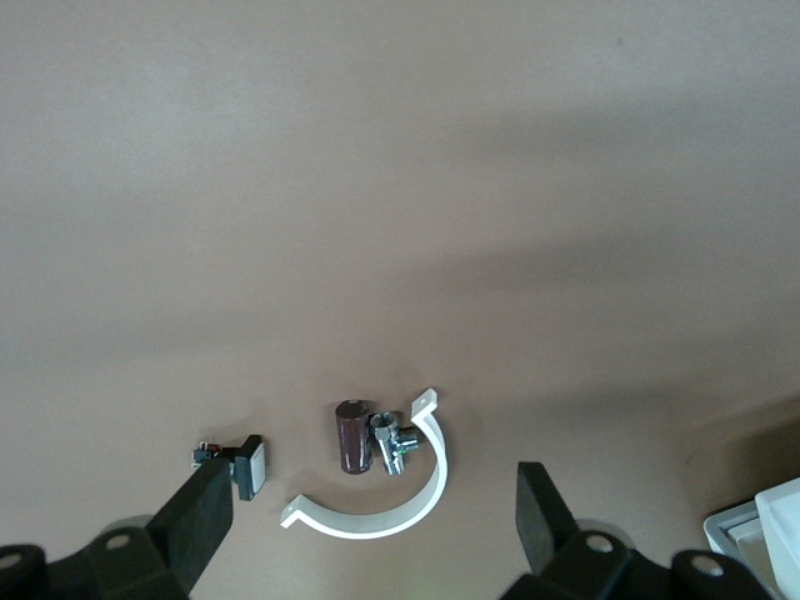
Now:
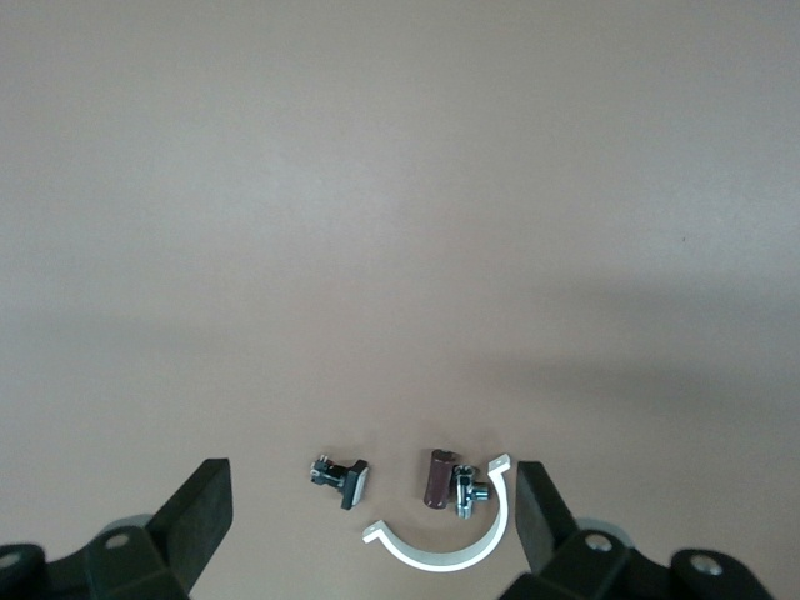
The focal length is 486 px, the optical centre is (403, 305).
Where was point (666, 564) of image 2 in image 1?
on the gripper
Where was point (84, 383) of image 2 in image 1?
out of view
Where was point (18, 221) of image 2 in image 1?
out of view
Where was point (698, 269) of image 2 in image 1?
[645, 84]
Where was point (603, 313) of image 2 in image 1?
[522, 176]
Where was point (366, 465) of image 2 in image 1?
[261, 439]
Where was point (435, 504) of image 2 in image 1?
[355, 468]
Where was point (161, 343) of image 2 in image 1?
out of view
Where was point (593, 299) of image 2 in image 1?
[505, 159]
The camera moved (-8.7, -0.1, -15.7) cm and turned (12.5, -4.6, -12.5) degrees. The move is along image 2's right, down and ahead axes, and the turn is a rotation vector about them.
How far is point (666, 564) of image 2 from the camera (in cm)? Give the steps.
Match in image 1: it moves with the camera, so can't triangulate
Estimated depth ≈ 53.6 cm
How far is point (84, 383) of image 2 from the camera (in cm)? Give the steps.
Match in image 1: out of view, so can't triangulate
Estimated depth ≈ 61.0 cm
